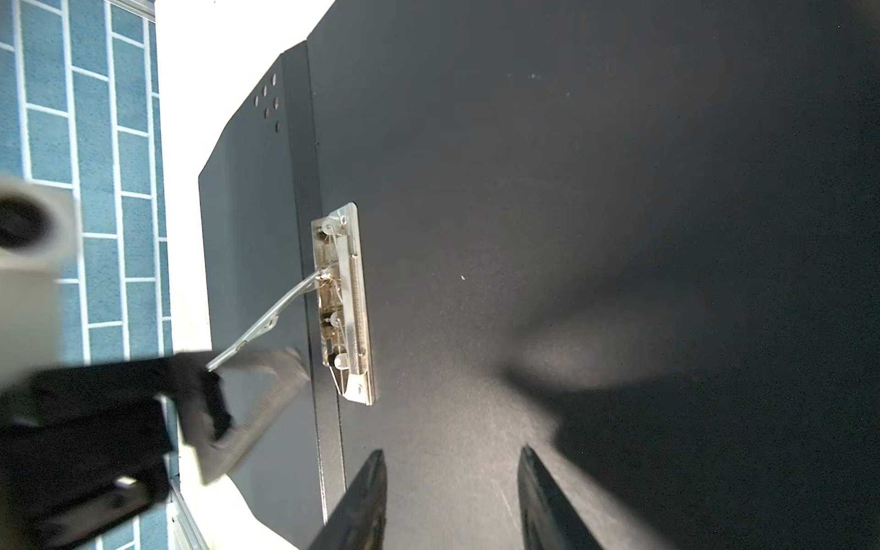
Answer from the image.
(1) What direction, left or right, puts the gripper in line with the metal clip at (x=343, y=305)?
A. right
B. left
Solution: B
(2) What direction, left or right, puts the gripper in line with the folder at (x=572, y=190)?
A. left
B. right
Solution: B
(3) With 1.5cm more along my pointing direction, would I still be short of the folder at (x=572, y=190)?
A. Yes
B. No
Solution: A
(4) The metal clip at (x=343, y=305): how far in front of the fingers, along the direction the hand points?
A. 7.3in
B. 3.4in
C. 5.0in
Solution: B
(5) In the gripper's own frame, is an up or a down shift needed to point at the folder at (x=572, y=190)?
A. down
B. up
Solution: B
